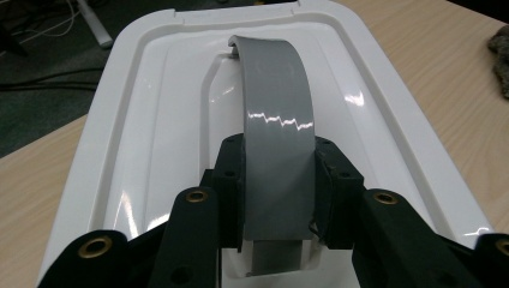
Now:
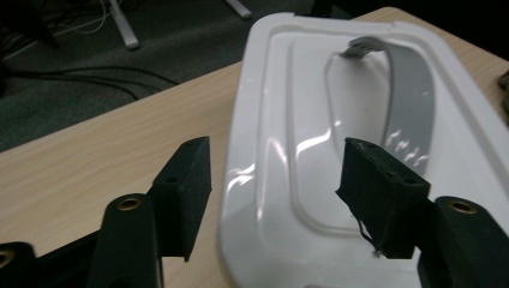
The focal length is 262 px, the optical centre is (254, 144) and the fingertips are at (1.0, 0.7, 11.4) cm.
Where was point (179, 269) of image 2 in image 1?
out of view
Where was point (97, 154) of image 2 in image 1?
[42, 182]
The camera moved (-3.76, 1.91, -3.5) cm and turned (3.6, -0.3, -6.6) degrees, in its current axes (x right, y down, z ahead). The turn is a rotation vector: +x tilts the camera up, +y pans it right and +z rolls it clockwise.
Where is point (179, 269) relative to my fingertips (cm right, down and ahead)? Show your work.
Same point in image 1: out of view, so can't triangulate
Estimated depth ≈ 22.9 cm
Right of the camera ≈ -6.6 cm
Down from the camera ≈ 11.1 cm
Offset = (right, down, depth) − fingertips = (-6.6, 11.1, 22.9) − (1.0, 0.7, 11.4) = (-7.6, 10.4, 11.5) cm
Between the fingers? no
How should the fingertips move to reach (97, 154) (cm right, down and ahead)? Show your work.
Same point in image 1: (42, 182)
Lens distortion: small
With the camera's turn undone = (42, 182) rotated by (-3.6, 0.3, 6.6) degrees = (39, 174)
Disparity in x = 39 − 97 = -58 px
Pixels from centre = 39 − 254 = -215 px
Depth = (focal length × move right − pixels from centre × move ahead) ÷ disparity = (262 × (-3.76) − (-215) × (-3.5)) ÷ (-58) = (-985.12 − 752.5) ÷ (-58) = -1737.62 ÷ (-58) = 30.0 cm
Right of the camera = (x − centre x) × depth ÷ focal length = (97 − 254) × 30.0 ÷ 262 = -18.0 cm
Down from the camera = (y − centre y) × depth ÷ focal length = (154 − 144) × 30.0 ÷ 262 = 1.1 cm
Offset = (right, down, depth) − fingertips = (-18.0, 1.1, 30.0) − (1.0, 0.7, 11.4) = (-19.0, 0.4, 18.6) cm
Between the fingers? no
